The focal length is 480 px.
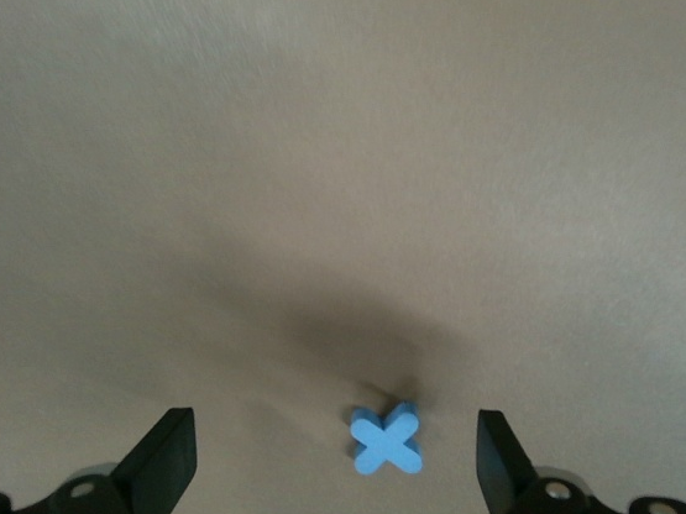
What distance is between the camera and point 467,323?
165 mm

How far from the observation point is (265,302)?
16.8 centimetres

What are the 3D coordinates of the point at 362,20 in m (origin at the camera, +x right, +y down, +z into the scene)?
(0.006, -0.074, 0.148)

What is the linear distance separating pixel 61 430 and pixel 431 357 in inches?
5.51

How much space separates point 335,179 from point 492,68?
6.1 cm

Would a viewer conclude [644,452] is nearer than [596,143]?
No

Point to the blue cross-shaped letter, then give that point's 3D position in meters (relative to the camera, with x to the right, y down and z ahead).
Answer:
[386,440], at (0.015, 0.065, 0.168)

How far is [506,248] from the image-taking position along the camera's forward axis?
0.524 feet

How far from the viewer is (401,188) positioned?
0.517ft

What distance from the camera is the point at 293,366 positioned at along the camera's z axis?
0.564ft

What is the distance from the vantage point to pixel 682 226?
0.508 feet

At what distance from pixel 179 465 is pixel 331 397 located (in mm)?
55

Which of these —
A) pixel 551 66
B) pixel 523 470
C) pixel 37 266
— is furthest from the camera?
pixel 37 266

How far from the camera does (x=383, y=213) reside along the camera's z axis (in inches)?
6.28

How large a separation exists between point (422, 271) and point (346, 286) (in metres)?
0.026

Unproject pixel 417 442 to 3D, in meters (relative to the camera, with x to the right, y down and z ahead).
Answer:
(0.027, 0.069, 0.175)

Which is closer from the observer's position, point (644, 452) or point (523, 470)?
point (523, 470)

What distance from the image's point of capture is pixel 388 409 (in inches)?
6.83
